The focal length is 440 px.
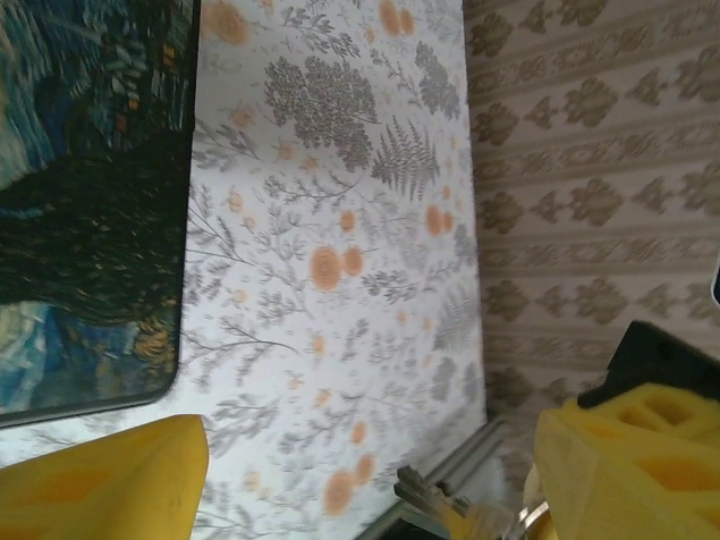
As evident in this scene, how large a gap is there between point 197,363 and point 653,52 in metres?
0.663

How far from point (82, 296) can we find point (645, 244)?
64.9cm

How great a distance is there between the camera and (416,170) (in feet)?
1.742

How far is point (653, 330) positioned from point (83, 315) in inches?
8.12

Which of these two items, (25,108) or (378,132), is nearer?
(25,108)

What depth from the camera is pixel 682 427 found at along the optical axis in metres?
0.119

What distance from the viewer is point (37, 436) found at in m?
0.217

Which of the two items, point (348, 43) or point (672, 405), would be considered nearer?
point (672, 405)

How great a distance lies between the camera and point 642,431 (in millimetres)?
77

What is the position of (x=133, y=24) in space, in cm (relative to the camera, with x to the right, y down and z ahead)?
(-9.1, -9.8, 17.5)

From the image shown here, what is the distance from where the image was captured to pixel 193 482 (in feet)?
0.287

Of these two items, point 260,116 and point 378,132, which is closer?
point 260,116

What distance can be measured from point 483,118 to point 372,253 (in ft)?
1.292

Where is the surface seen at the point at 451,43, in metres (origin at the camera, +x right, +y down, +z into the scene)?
(0.131, -0.324, 0.627)

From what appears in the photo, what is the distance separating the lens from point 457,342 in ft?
1.989

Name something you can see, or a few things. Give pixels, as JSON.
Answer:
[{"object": "toothed key blade", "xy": [421, 491]}]

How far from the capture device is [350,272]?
1.383ft

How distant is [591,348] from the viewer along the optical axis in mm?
634
